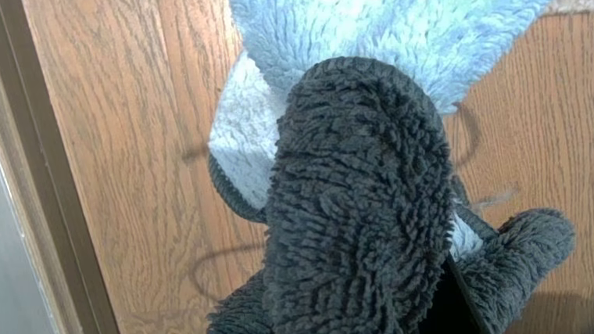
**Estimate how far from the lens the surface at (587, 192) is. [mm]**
Roughly 480 mm.

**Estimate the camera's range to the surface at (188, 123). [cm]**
Roughly 48.6 cm.

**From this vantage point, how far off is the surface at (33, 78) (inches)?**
Roughly 18.2 in.

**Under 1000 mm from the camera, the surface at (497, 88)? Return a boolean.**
True

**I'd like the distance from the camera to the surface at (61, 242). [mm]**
Roughly 479 mm.

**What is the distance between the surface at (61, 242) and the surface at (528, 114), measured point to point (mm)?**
Roughly 445 mm.

